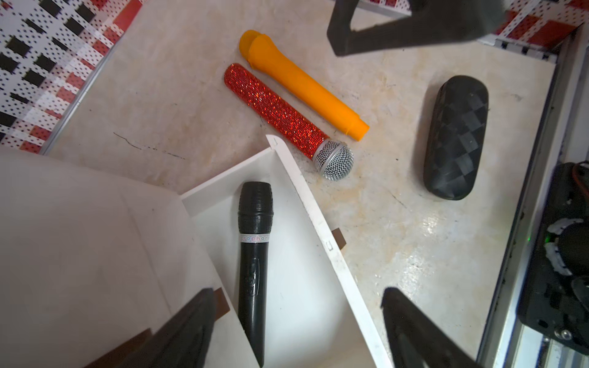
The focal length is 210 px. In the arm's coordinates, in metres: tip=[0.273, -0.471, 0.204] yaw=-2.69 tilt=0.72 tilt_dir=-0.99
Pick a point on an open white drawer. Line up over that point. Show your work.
Open white drawer: pixel (318, 223)
Where the gripper would land: (313, 258)
Error right in the picture: about 0.010 m
Error up in the picture: about 0.039 m
Picture right, in the arm's axes = (cos(yaw), sin(yaw)) = (cos(-2.69), sin(-2.69)) = (-0.900, -0.436)
Picture up, in the arm's axes = (-sin(yaw), cos(yaw)) = (0.436, -0.900)
Move = error right * picture right + error up * picture up = 0.010 * (-0.900, -0.436) + 0.039 * (0.436, -0.900) = (0.008, -0.039) m
New position = tip + move = (0.273, -0.471) + (0.008, -0.039) = (0.281, -0.510) m
Distance to move = sqrt(0.008^2 + (-0.039)^2) = 0.040 m
Lined up before the move (within 0.02 m)? 0.040 >= 0.02, so no
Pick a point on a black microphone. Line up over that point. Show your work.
Black microphone: pixel (255, 254)
Where the gripper would land: (313, 258)
Error right in the picture: about -0.065 m
Error up in the picture: about 0.007 m
Picture right, in the arm's axes = (cos(yaw), sin(yaw)) = (cos(-2.69), sin(-2.69)) = (-0.900, -0.436)
Picture up, in the arm's axes = (-sin(yaw), cos(yaw)) = (0.436, -0.900)
Move = error right * picture right + error up * picture up = -0.065 * (-0.900, -0.436) + 0.007 * (0.436, -0.900) = (0.062, 0.022) m
New position = tip + move = (0.273, -0.471) + (0.062, 0.022) = (0.335, -0.449) m
Distance to move = sqrt(0.062^2 + 0.022^2) = 0.066 m
Lined up before the move (within 0.02 m)? 0.066 >= 0.02, so no
